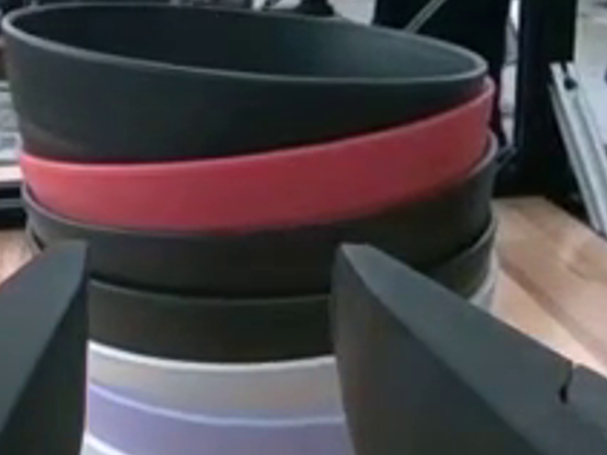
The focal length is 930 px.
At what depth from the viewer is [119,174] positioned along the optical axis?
0.237 metres

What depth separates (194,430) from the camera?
0.262 m

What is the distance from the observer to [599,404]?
74 millimetres

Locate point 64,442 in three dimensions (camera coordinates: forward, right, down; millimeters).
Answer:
(91, -24, 21)

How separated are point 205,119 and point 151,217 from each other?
0.030 meters

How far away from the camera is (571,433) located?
0.227 ft

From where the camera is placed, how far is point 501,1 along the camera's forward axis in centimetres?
80.2

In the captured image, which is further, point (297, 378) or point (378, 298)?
point (297, 378)

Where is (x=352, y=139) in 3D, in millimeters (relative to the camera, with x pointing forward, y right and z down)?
(240, 11, -22)

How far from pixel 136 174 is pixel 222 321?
0.148ft

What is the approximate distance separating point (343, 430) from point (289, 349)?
30 millimetres

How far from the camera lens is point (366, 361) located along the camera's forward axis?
0.317 ft

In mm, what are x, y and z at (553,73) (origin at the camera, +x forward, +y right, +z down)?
(807, 203, -129)

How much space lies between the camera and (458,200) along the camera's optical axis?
0.268 meters

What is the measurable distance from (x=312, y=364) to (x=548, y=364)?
0.590 feet

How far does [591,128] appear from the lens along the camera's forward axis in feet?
2.637

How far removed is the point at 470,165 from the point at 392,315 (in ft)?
0.619

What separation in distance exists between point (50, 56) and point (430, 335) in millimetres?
178

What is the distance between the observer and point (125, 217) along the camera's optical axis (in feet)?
0.790
